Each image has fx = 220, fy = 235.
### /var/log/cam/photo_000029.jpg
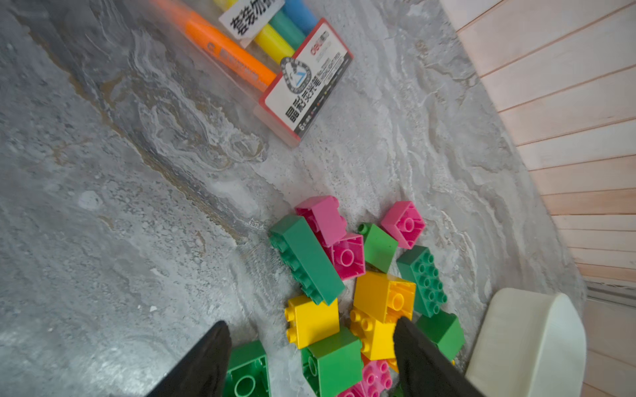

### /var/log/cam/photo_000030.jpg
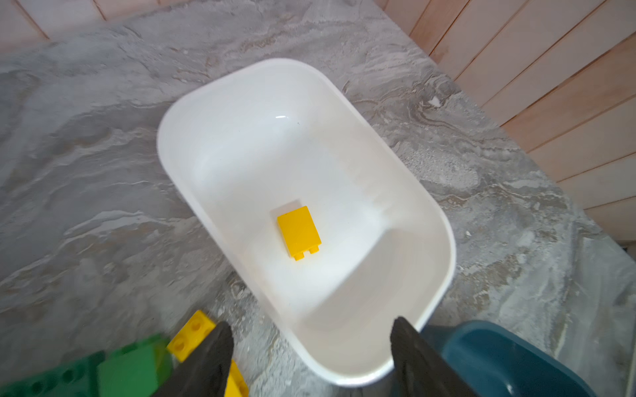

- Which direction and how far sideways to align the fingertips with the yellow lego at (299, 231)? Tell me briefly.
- Roughly 0.9 cm left for the yellow lego at (299, 231).
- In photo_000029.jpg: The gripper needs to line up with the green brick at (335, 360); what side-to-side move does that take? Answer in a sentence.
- That's 2.0 cm right.
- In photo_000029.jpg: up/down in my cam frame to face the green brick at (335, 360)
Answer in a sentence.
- It's down.
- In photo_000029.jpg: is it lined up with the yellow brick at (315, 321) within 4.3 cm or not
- Nope.
